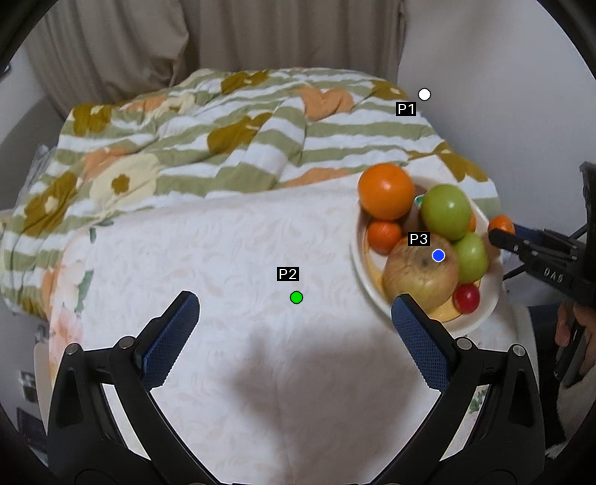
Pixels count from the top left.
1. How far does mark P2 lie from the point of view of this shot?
219 mm
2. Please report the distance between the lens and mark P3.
165 mm
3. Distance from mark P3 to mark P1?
1066 mm
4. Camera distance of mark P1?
835 mm
